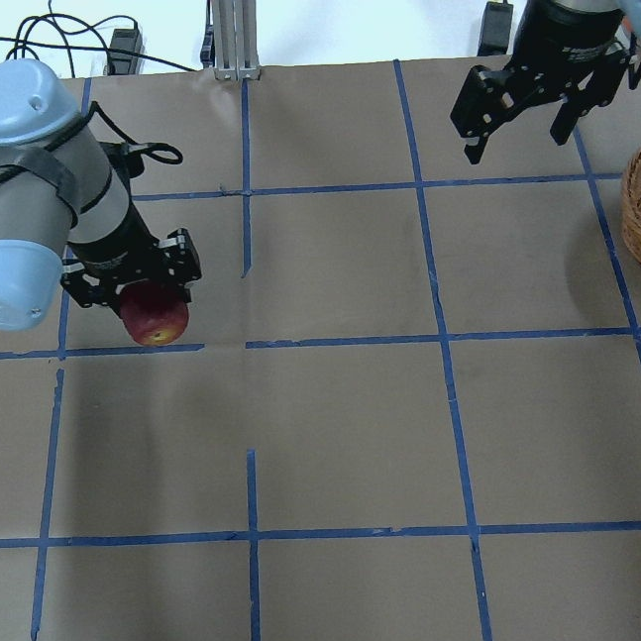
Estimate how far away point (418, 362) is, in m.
0.863
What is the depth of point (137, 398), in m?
0.864
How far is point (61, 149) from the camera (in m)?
0.516
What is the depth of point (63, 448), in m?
0.840
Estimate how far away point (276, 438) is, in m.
0.831
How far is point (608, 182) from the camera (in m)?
0.947
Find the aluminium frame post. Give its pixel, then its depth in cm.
(235, 22), 97.2 cm
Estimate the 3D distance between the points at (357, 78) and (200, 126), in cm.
25.3
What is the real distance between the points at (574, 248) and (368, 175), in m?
0.293
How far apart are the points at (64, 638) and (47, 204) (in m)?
0.489
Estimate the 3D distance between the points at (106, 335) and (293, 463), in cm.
29.6
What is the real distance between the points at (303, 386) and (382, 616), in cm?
28.0
